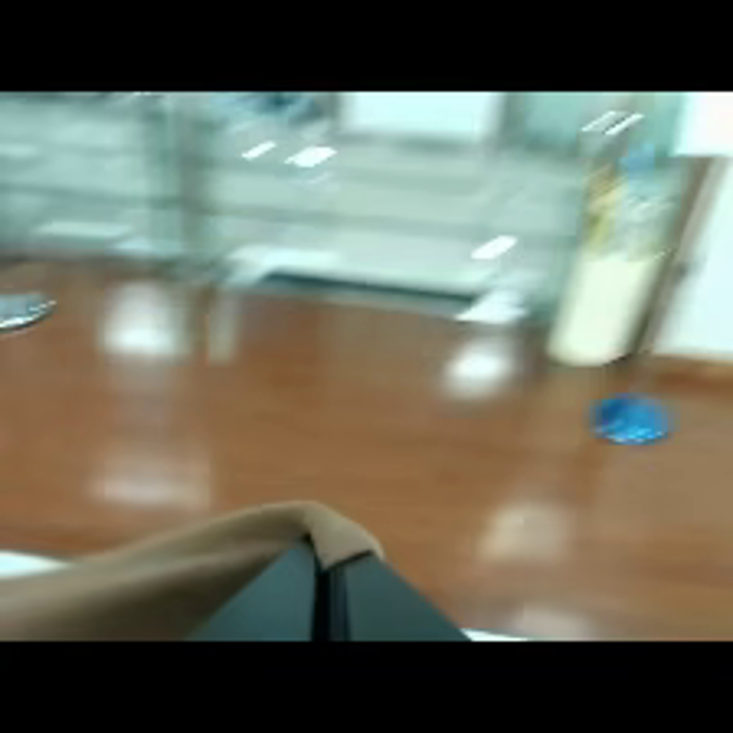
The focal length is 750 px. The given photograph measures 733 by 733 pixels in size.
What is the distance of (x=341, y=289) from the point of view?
4.062 ft

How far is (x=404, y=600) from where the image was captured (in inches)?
6.09

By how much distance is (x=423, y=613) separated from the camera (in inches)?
5.81
